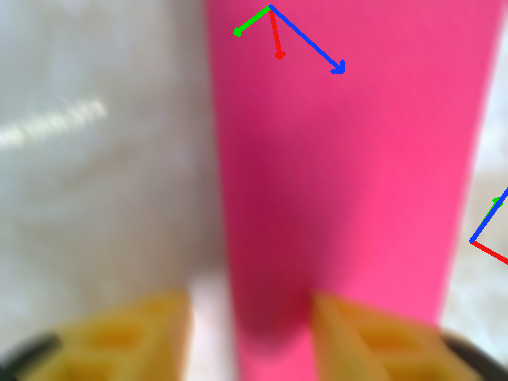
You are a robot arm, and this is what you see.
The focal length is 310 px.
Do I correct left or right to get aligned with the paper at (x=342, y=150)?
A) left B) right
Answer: B
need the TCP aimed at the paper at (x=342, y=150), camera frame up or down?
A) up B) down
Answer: A
